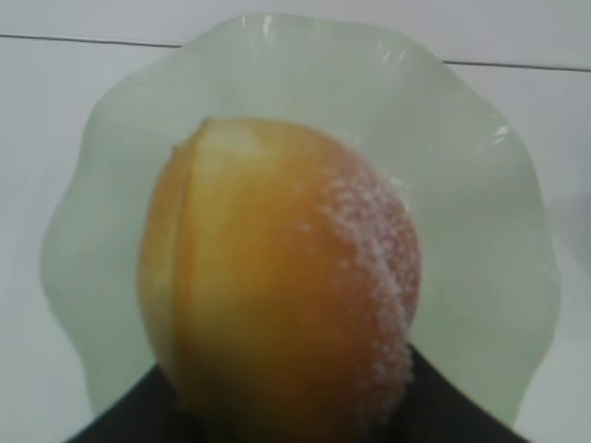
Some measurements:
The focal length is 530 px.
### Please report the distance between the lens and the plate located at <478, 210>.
263 millimetres

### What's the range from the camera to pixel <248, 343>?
64 millimetres

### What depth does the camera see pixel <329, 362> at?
66 millimetres

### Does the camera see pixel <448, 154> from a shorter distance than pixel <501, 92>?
yes

